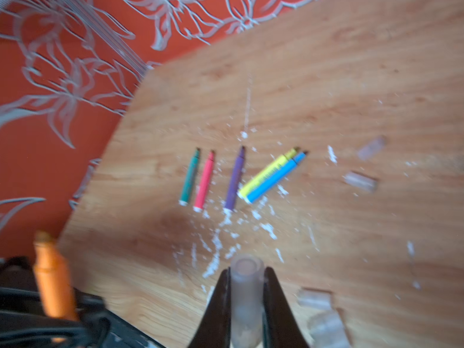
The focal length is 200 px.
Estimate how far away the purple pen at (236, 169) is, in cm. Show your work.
True size ≈ 11.9 cm
Edge pixels: (228, 211), (242, 146)
Size in the image = √((242 - 228)² + (211 - 146)²) = 66 px
Depth = focal length × true size / size in the image = 200 × 11.9 / 66 = 36.1 cm
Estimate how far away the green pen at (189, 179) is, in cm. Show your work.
True size ≈ 12.2 cm
Edge pixels: (182, 205), (198, 148)
Size in the image = √((198 - 182)² + (205 - 148)²) = 59 px
Depth = focal length × true size / size in the image = 200 × 12.2 / 59 = 41.4 cm
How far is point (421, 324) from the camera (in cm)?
18.8
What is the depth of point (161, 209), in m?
0.43
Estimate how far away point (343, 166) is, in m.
0.29
